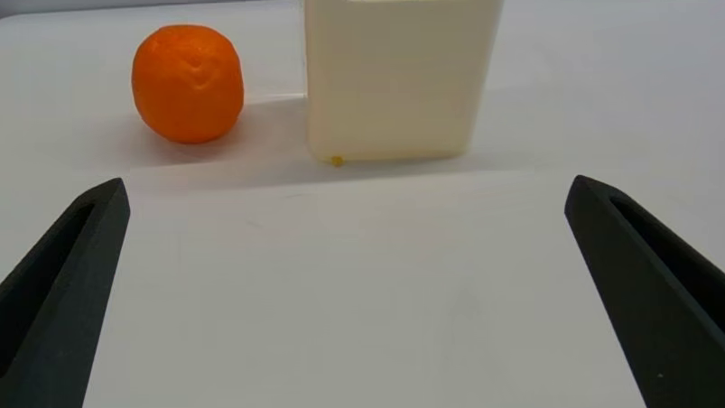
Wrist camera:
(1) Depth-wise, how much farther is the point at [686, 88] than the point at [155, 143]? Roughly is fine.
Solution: 9 cm
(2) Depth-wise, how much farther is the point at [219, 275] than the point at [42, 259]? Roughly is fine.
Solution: 21 cm
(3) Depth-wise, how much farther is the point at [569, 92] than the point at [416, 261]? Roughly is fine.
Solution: 15 cm
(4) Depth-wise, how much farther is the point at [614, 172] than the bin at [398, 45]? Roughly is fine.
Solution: 5 cm
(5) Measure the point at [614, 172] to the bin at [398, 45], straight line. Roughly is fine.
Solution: 17 cm
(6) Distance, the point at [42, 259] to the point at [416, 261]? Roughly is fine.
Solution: 24 cm
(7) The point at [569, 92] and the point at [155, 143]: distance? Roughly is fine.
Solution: 32 cm
